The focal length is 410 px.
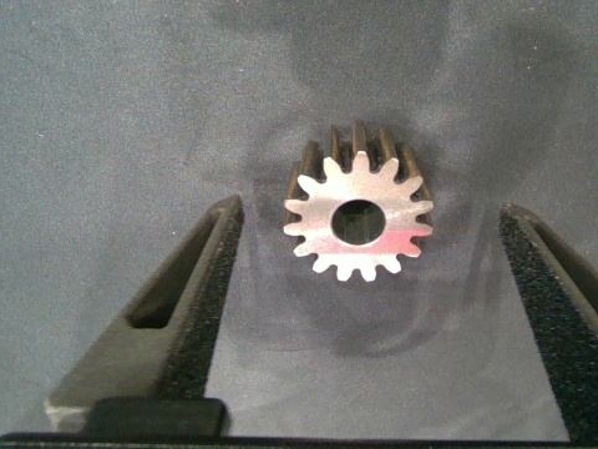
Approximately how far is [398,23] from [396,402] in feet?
0.554

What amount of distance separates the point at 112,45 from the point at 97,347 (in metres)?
0.085

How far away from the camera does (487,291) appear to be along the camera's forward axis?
0.505 feet

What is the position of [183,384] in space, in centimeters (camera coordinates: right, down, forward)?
(-2.2, 3.0, 7.9)

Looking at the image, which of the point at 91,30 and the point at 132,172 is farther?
the point at 132,172

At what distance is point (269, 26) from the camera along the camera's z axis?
11.1cm

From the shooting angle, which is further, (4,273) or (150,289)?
(4,273)

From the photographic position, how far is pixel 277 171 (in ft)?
0.439

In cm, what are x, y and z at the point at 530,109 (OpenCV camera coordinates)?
(7.0, -3.5, 11.6)

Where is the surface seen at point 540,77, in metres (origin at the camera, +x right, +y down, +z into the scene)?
(0.070, -0.043, 0.111)

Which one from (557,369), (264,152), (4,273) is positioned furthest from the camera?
(4,273)

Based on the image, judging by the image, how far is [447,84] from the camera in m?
0.114

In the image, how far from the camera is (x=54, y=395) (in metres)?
0.068

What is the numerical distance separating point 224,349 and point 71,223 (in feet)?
0.262

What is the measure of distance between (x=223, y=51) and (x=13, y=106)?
0.067 meters

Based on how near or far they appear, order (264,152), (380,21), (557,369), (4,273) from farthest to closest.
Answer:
(4,273) → (264,152) → (380,21) → (557,369)

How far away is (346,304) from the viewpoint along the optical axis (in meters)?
0.163

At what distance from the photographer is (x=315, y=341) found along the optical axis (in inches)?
6.92

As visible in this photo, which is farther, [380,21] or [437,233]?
[437,233]

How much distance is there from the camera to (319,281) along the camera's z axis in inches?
6.20

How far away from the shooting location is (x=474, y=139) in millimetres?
122

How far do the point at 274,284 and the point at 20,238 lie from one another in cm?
9.4

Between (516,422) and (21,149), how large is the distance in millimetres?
245
